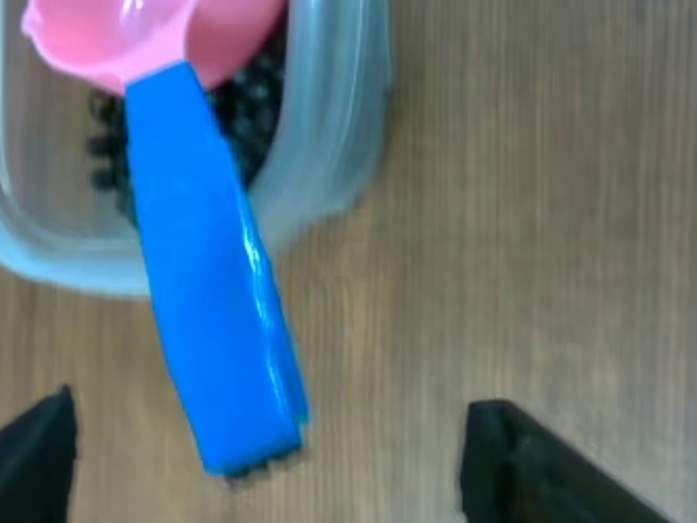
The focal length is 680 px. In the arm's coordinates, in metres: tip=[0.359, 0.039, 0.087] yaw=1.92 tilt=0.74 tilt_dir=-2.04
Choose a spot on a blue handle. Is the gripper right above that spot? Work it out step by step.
Blue handle: pixel (229, 348)
Where the gripper would land: (300, 422)
Gap right in the picture ≈ -0.012 m
Gap up in the picture ≈ 0.010 m
Picture right, in the arm's axes = (cos(yaw), sin(yaw)) = (cos(1.92), sin(1.92)) = (-0.342, 0.940)
Picture up, in the arm's axes = (-sin(yaw), cos(yaw)) = (-0.940, -0.342)
Move = gap right × picture right + gap up × picture up = -0.012 × (-0.342, 0.940) + 0.010 × (-0.940, -0.342) = (-0.005, -0.015) m
New position = tip + move = (0.359, 0.039) + (-0.005, -0.015) = (0.354, 0.024) m
Length of the move = √((-0.005)² + (-0.015)²) = 0.016 m
Lined up (within 0.02 m)? 0.016 < 0.02, so yes
